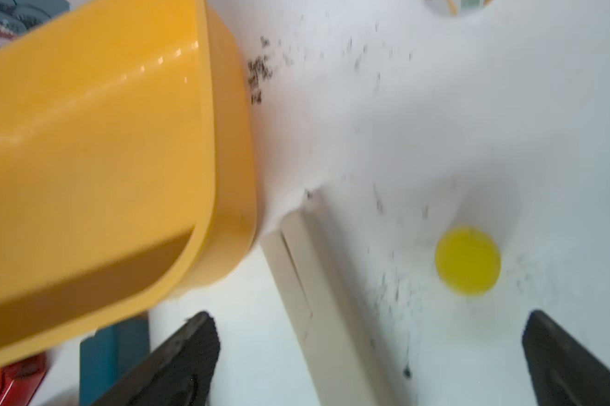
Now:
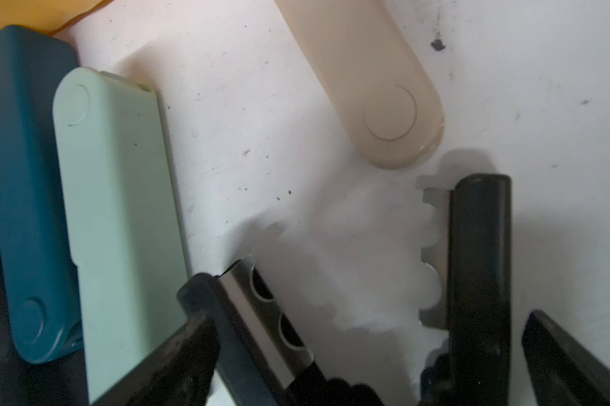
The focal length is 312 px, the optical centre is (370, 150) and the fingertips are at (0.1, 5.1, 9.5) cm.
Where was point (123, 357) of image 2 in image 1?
out of view
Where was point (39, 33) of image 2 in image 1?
[132, 319]
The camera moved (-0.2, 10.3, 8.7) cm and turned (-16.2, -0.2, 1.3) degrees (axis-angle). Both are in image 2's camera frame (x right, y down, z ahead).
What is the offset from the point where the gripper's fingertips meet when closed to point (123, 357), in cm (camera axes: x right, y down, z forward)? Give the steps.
Match in image 1: out of view, so can't triangulate
Depth ≈ 11.3 cm
Right of the camera ≈ -9.0 cm
Down from the camera ≈ 7.0 cm
From the fingertips = (right, down, depth) - fingertips = (-9.0, 7.0, 11.3) - (0.1, 5.1, 9.5) = (-9.1, 1.9, 1.8) cm
Between the fingers? no
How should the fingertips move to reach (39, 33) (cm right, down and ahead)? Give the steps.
Match in image 1: (132, 319)
Lens distortion: small, but non-square pixels can throw off triangulation
Depth ≈ 15.5 cm
Right of the camera ≈ -16.5 cm
Down from the camera ≈ -5.4 cm
From the fingertips = (right, down, depth) - fingertips = (-16.5, -5.4, 15.5) - (0.1, 5.1, 9.5) = (-16.6, -10.5, 6.0) cm
Between the fingers? no
